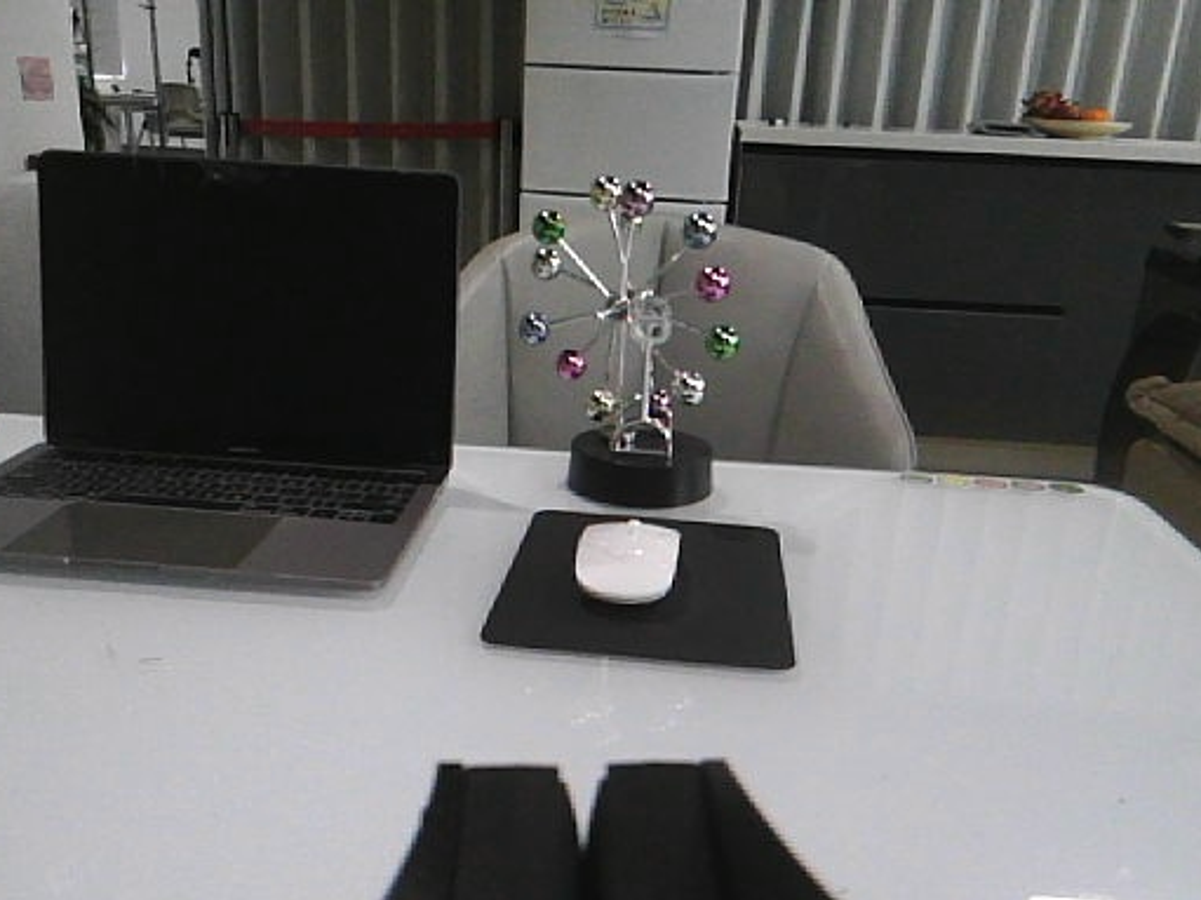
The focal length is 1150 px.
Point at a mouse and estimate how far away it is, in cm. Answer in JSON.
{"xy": [626, 558], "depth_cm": 66.4}
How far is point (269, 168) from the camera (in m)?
0.82
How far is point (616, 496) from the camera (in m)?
0.82
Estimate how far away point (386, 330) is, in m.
0.83
